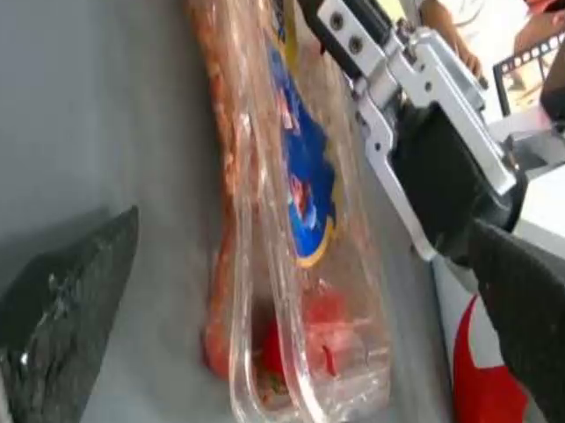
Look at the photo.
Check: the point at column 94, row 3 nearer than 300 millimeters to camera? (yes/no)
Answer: Yes
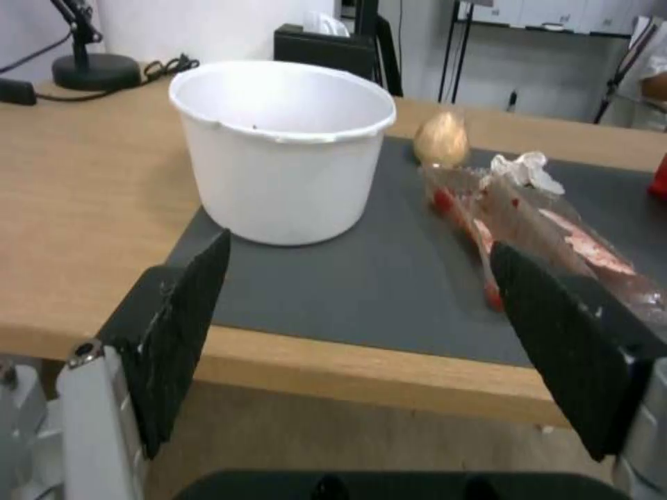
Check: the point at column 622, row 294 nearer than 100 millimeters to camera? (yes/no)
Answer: No
